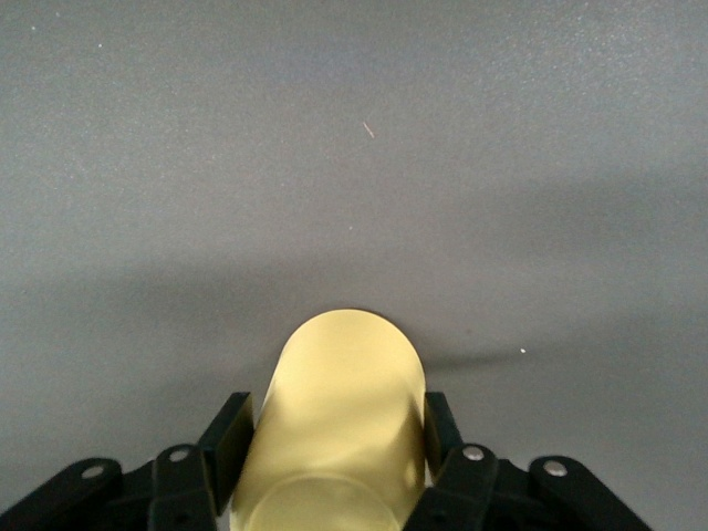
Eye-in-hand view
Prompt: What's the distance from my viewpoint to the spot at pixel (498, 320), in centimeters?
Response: roughly 19.1 centimeters

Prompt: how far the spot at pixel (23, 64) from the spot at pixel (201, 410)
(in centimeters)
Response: roughly 17.1 centimeters

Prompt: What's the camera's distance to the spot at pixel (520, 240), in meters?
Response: roughly 0.183 meters

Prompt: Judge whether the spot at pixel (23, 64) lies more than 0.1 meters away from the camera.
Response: yes

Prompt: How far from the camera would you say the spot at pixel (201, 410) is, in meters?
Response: roughly 0.209 meters

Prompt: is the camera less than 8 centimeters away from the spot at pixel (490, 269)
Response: no

